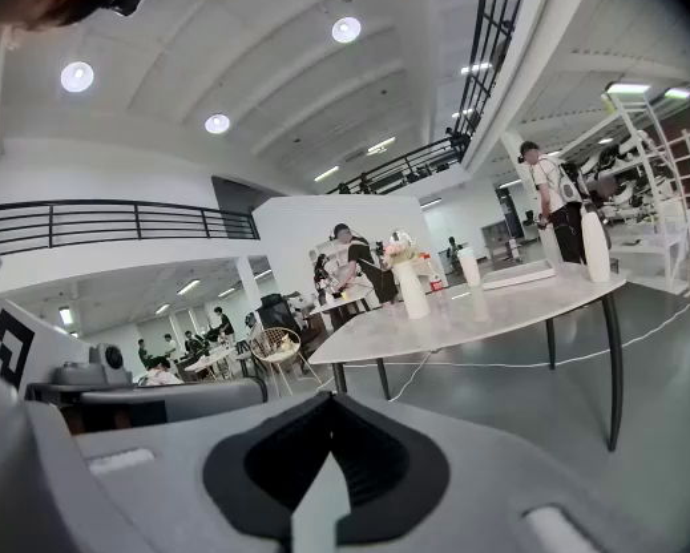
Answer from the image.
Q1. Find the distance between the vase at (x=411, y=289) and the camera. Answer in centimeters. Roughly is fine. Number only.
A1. 80

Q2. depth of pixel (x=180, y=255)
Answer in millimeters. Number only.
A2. 3187

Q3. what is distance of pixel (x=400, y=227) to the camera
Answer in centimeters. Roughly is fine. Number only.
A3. 413

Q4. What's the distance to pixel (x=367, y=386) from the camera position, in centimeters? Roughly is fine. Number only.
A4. 184

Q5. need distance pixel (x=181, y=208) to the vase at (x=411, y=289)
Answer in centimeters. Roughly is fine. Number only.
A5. 493

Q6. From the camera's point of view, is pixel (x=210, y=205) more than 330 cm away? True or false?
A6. True

